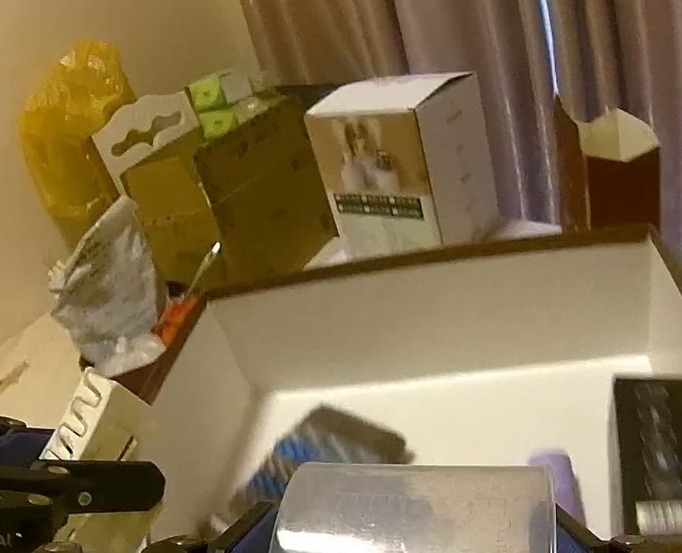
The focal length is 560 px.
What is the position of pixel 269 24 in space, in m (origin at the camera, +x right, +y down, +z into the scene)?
(-0.258, -0.866, 1.813)

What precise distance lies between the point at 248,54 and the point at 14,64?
2.777ft

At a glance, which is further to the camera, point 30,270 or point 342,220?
point 30,270

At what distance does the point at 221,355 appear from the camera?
45.9cm

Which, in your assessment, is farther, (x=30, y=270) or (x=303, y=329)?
(x=30, y=270)

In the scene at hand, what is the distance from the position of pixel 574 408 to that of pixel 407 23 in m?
1.33

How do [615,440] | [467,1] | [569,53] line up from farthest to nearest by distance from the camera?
1. [467,1]
2. [569,53]
3. [615,440]

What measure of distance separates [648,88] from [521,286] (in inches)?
41.13

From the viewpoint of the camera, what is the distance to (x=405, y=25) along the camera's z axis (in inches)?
57.66

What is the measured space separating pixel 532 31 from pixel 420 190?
3.129 feet

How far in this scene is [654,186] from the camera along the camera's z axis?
41.2 cm

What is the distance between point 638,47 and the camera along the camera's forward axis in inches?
43.82

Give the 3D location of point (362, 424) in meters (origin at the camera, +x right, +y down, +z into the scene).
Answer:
(0.015, 0.106, 0.401)

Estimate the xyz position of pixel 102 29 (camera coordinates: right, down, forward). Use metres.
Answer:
(-0.753, -0.794, 1.562)

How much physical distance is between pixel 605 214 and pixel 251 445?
34.7 cm

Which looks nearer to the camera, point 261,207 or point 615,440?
point 615,440

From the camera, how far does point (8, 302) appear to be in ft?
4.98

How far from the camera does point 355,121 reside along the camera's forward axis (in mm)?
538

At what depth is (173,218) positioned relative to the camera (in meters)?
1.23

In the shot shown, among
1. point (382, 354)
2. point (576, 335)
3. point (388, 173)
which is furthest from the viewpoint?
point (388, 173)

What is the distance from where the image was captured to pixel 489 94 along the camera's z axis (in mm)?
1457

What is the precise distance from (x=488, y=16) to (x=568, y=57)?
235mm

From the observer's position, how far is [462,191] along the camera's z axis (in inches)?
22.76
